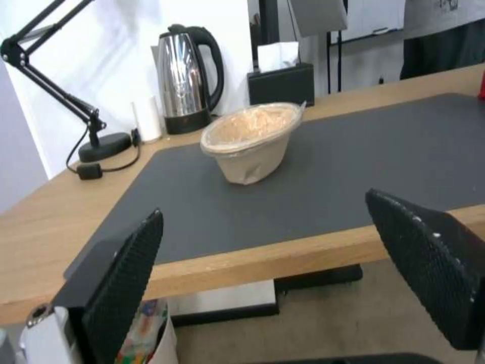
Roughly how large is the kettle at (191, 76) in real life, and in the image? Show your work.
Real size ≈ 19.8 cm
Edges: (159, 82), (223, 71)
Apparent size = sqrt((223 - 159)^2 + (82 - 71)^2) = 65 px
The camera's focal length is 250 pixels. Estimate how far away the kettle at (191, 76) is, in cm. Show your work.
Depth = focal length * real size / apparent size = 250 * 19.8 / 65 = 76.2 cm
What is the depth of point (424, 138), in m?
0.404
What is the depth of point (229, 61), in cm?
82.6
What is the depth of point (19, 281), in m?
0.276
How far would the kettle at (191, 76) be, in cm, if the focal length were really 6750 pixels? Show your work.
Depth = focal length * real size / apparent size = 6750 * 19.8 / 65 = 2056.2 cm
